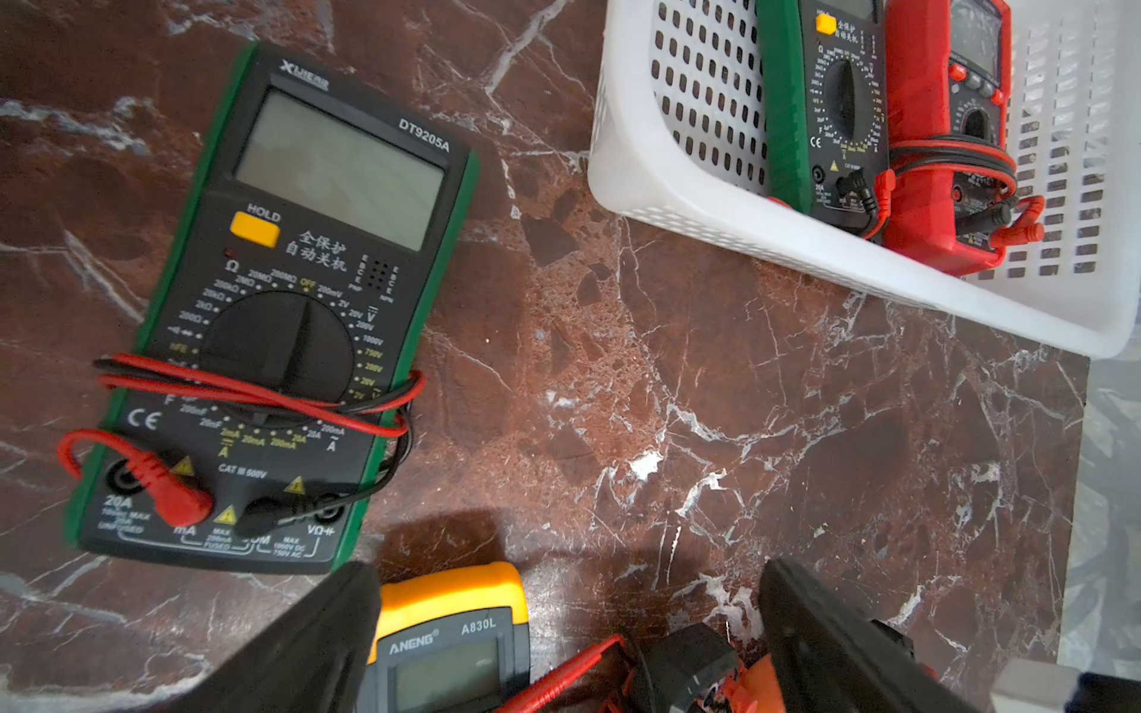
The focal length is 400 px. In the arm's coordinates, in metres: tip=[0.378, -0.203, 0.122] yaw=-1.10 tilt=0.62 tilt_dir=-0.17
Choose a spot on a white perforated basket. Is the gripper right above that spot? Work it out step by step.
White perforated basket: at (679, 152)
Spot straight below the gripper: (479, 468)
Gap right in the image ≈ 0.035 m
Gap up in the image ≈ 0.104 m
Image right, in the arm's axes = (cos(yaw), sin(yaw)) = (cos(-1.10), sin(-1.10)) = (0.454, -0.891)
Image up, in the arm's axes = (-sin(yaw), cos(yaw)) = (0.891, 0.454)
Move = gap right · image right + gap up · image up = 0.035 · (0.454, -0.891) + 0.104 · (0.891, 0.454) = (0.109, 0.016) m
Target = tip + move = (0.378, -0.203) + (0.109, 0.016) = (0.487, -0.187) m
Distance to move = √(0.109² + 0.016²) = 0.110 m
Lined up (within 0.02 m)? 0.110 ≥ 0.02, so no
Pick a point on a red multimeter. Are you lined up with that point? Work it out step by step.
Red multimeter: at (948, 38)
Spot straight below the gripper: (479, 468)
Gap right in the image ≈ 0.263 m
Gap up in the image ≈ 0.226 m
Image right, in the arm's axes = (cos(yaw), sin(yaw)) = (cos(-1.10), sin(-1.10)) = (0.454, -0.891)
Image up, in the arm's axes = (-sin(yaw), cos(yaw)) = (0.891, 0.454)
Move = gap right · image right + gap up · image up = 0.263 · (0.454, -0.891) + 0.226 · (0.891, 0.454) = (0.321, -0.132) m
Target = tip + move = (0.378, -0.203) + (0.321, -0.132) = (0.699, -0.335) m
Distance to move = √(0.321² + (-0.132)²) = 0.347 m
Lined up (within 0.02 m)? 0.347 ≥ 0.02, so no
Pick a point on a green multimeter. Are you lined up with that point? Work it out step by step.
Green multimeter: at (822, 38)
Spot straight below the gripper: (479, 468)
Gap right in the image ≈ 0.187 m
Gap up in the image ≈ 0.221 m
Image right, in the arm's axes = (cos(yaw), sin(yaw)) = (cos(-1.10), sin(-1.10)) = (0.454, -0.891)
Image up, in the arm's axes = (-sin(yaw), cos(yaw)) = (0.891, 0.454)
Move = gap right · image right + gap up · image up = 0.187 · (0.454, -0.891) + 0.221 · (0.891, 0.454) = (0.282, -0.066) m
Target = tip + move = (0.378, -0.203) + (0.282, -0.066) = (0.660, -0.269) m
Distance to move = √(0.282² + (-0.066)²) = 0.290 m
Lined up (within 0.02 m)? 0.290 ≥ 0.02, so no
